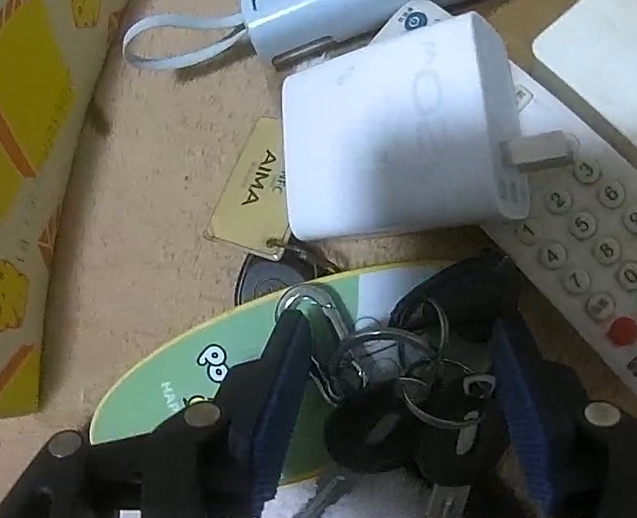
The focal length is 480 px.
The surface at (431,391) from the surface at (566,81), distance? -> Approximately 92 mm.
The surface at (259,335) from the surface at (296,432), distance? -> Approximately 30 mm.
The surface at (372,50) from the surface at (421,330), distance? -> Approximately 75 mm.
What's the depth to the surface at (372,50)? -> Approximately 115 mm.
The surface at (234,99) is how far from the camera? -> Approximately 170 mm.
